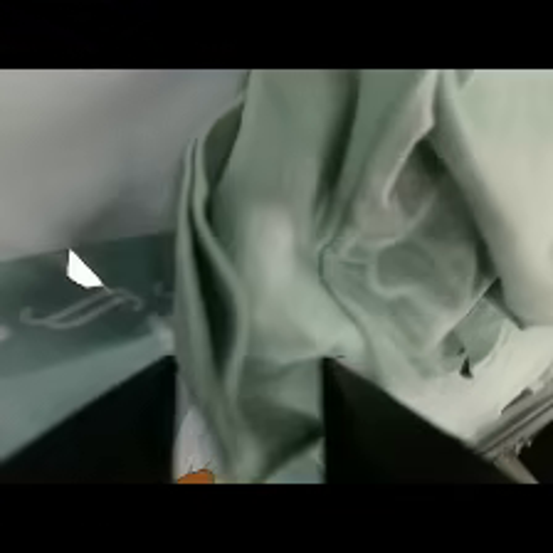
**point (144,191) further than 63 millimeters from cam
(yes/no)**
yes

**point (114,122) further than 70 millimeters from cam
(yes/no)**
yes

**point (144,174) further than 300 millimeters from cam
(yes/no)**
no

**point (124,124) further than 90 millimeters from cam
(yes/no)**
yes

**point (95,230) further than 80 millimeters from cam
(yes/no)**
yes

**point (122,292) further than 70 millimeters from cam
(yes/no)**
yes

